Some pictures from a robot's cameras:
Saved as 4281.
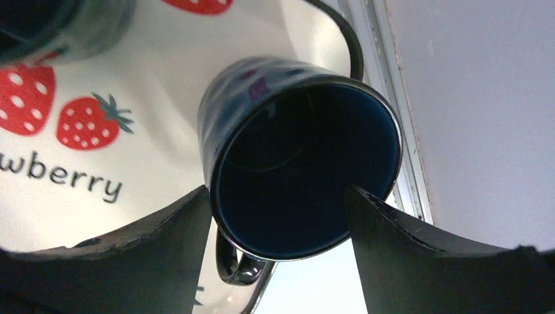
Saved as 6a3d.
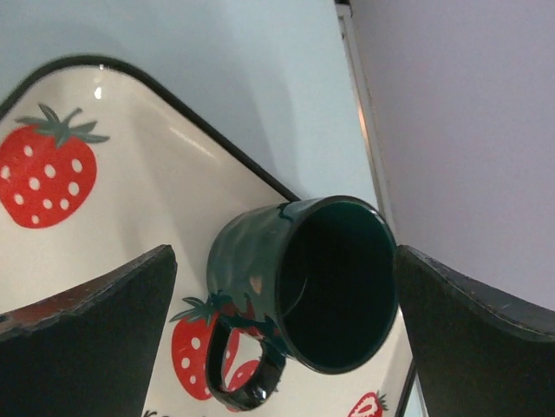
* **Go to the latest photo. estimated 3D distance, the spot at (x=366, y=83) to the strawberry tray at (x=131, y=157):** 26.5 centimetres.
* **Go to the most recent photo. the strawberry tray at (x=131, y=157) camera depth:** 21.6 centimetres.
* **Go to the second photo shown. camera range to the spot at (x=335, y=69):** 32.2 centimetres.
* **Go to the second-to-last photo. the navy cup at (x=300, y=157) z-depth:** 20.3 centimetres.
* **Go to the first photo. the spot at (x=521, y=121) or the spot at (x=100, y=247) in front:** The spot at (x=100, y=247).
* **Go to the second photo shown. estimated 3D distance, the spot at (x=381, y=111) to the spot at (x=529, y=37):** 14.2 centimetres.
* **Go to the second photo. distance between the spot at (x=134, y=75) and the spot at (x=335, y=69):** 17.5 centimetres.
